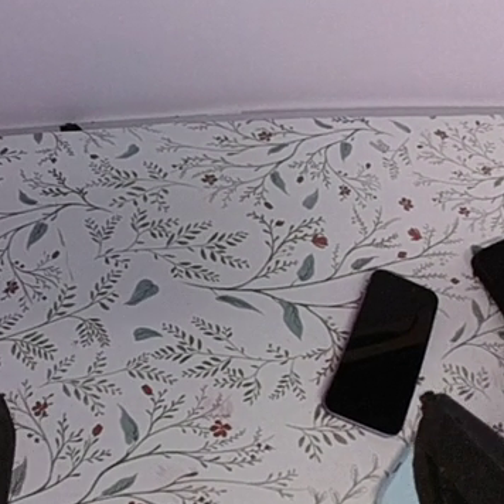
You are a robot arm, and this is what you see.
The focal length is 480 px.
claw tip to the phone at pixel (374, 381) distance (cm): 31.3
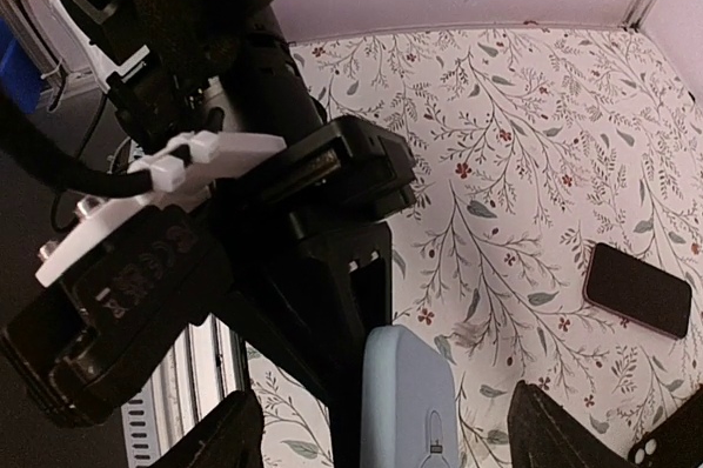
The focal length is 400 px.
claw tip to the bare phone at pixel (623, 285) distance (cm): 37.6
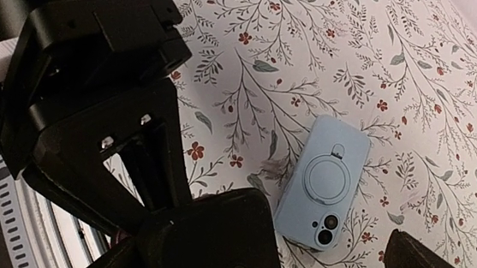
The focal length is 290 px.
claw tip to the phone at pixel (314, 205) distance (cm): 22.0
